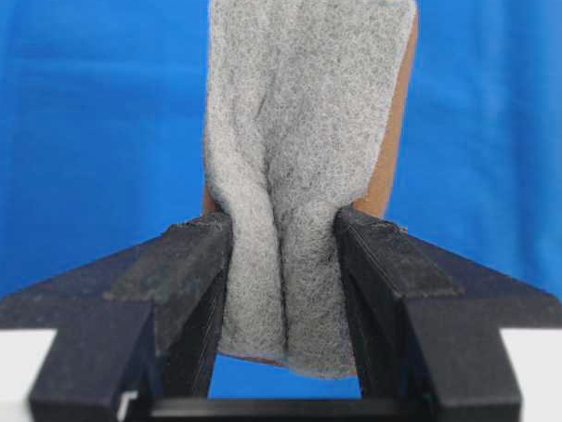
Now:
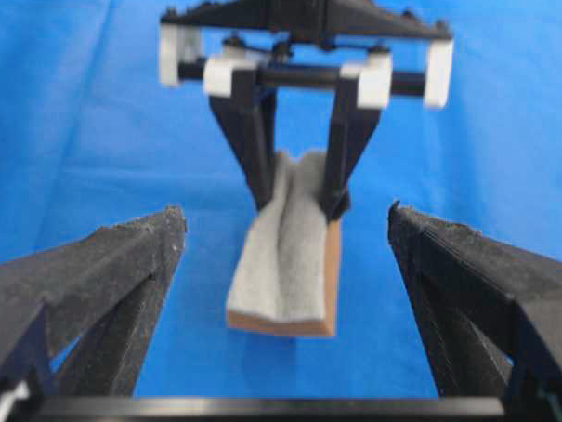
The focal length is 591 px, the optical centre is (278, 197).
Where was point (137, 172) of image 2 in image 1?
[106, 63]
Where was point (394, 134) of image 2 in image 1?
[441, 4]
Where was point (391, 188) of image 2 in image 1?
[437, 86]
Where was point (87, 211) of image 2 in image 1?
[49, 119]
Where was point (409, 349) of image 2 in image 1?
hidden
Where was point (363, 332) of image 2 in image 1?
hidden
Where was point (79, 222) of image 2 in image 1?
[40, 135]
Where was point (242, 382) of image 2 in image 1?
hidden
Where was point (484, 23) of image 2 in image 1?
out of view
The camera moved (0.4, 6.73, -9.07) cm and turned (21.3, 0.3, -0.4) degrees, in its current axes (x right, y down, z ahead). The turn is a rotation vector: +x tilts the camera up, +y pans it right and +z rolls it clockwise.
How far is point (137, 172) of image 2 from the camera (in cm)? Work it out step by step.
Match in image 1: (106, 63)
Lens distortion: small
Without the rotation = (106, 63) rotated by (-21.3, -0.3, 0.4) degrees = (105, 284)
Disparity in y = 284 - 172 = 112 px
Pixels from centre = 284 - 197 = 87 px
Depth = (focal length * move down - pixels from centre * move ahead) / disparity = (591 * 6.73 - 87 * (-9.07)) / 112 = (3977.43 - (-789.09)) / 112 = 4766.52 / 112 = 42.6 cm
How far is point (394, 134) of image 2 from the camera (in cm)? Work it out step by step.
Match in image 1: (441, 4)
Lens distortion: small
Without the rotation = (441, 4) rotated by (-21.3, -0.3, 0.4) degrees = (431, 231)
Disparity in y = 231 - 134 = 97 px
Pixels from centre = 231 - 197 = 34 px
Depth = (focal length * move down - pixels from centre * move ahead) / disparity = (591 * 6.73 - 34 * (-9.07)) / 97 = (3977.43 - (-308.38)) / 97 = 4285.81 / 97 = 44.2 cm
